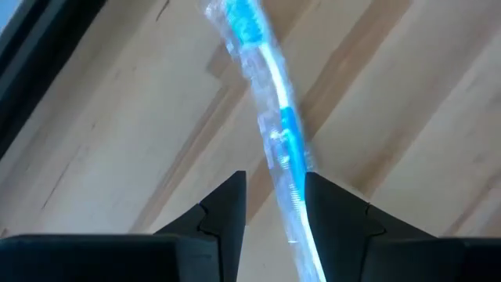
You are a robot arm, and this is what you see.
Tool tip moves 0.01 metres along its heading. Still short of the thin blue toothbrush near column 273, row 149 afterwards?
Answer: yep
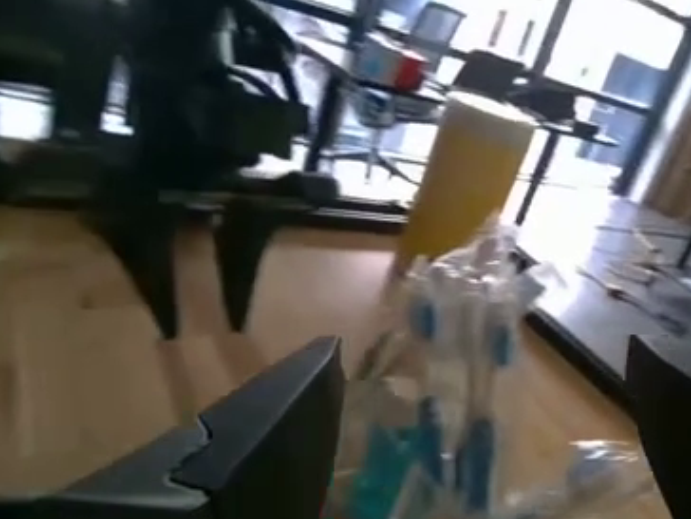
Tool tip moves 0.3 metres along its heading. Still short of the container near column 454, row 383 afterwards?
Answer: nope
